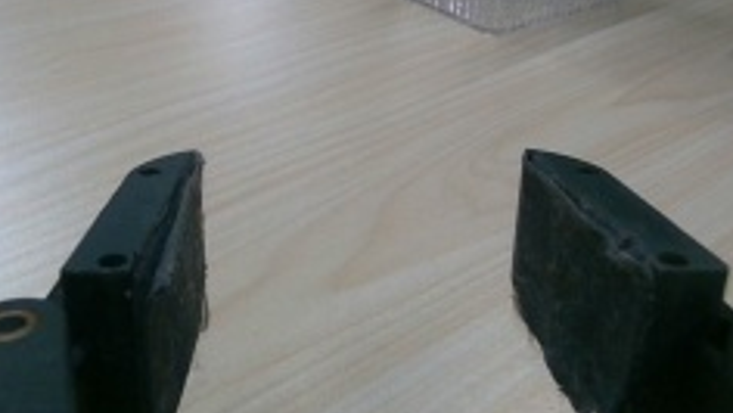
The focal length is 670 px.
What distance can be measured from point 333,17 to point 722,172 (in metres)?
0.20

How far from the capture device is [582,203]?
89 millimetres

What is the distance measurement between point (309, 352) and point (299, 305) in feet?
0.05

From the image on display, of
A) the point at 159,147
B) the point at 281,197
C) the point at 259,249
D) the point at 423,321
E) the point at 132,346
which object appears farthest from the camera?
the point at 159,147

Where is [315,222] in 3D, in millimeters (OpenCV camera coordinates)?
(-17, 5, 213)

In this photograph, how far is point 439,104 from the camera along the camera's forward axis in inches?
11.05

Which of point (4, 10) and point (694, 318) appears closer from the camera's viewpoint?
point (694, 318)

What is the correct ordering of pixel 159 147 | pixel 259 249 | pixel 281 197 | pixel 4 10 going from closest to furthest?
pixel 259 249
pixel 281 197
pixel 159 147
pixel 4 10

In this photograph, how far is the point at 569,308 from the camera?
0.09 meters

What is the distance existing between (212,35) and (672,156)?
0.708ft

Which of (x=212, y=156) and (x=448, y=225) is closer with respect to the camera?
(x=448, y=225)

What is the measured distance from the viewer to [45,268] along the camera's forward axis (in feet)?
0.62

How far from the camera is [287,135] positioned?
0.838ft

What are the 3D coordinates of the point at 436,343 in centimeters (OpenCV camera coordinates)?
(1.7, 3.4, 17.6)

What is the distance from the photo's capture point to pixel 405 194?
0.23 metres

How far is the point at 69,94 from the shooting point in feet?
0.90

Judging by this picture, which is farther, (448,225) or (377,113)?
(377,113)

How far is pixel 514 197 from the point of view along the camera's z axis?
232 millimetres

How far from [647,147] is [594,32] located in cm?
11.3

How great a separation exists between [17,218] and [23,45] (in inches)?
5.92

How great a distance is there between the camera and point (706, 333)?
0.248 feet

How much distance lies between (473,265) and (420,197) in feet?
0.12

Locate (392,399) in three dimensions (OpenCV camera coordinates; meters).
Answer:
(0.006, 0.044, 0.161)
